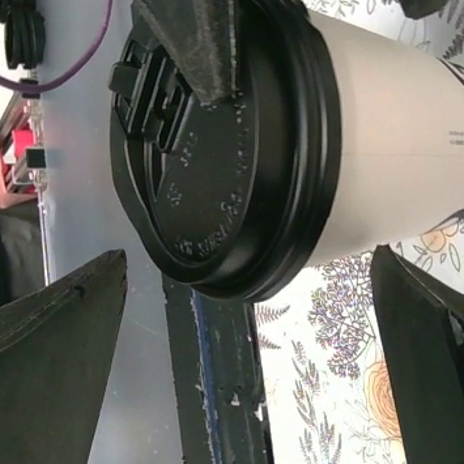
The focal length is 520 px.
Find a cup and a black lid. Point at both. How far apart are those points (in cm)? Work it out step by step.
Cup: at (353, 143), depth ≈ 12.2 cm
Black lid: at (225, 183), depth ≈ 11.7 cm
Offset across the image ≈ 3.2 cm
Depth offset = 12.2 − 11.7 = 0.5 cm
Total distance = √(offset across the image² + depth offset²) = √(3.2² + 0.5²) = 3.2 cm
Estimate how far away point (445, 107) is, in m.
0.149
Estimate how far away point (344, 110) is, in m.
0.120
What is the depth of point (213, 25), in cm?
10.1
